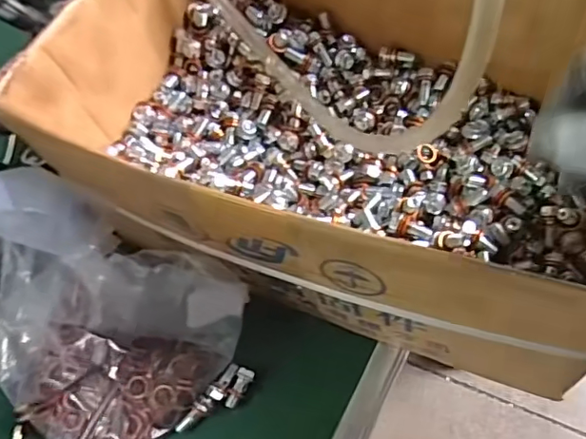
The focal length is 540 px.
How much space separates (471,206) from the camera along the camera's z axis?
36.2cm

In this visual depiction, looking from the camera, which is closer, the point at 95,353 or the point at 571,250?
the point at 571,250

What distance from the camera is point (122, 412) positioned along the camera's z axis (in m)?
0.380

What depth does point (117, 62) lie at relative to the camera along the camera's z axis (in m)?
0.431

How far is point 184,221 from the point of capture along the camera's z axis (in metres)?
0.330

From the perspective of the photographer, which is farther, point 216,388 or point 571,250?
point 216,388

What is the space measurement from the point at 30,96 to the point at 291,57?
184 millimetres

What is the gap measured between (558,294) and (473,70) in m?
0.107

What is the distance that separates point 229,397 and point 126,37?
0.902 feet

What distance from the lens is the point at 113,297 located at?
37.6 centimetres

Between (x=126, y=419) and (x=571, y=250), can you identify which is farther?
(x=126, y=419)

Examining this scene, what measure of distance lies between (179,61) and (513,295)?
0.347 meters

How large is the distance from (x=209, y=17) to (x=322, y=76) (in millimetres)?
101

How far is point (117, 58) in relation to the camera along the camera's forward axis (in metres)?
0.430

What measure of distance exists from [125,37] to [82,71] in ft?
0.154

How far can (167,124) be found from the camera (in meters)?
0.458

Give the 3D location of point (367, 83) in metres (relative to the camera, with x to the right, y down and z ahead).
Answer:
(0.063, -0.110, 0.443)

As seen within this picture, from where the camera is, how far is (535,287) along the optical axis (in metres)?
0.225

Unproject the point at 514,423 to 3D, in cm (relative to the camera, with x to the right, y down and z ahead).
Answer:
(44.1, 40.7, 99.1)

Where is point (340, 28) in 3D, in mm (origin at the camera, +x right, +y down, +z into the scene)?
(41, -154, 449)

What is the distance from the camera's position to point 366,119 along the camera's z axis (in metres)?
0.418
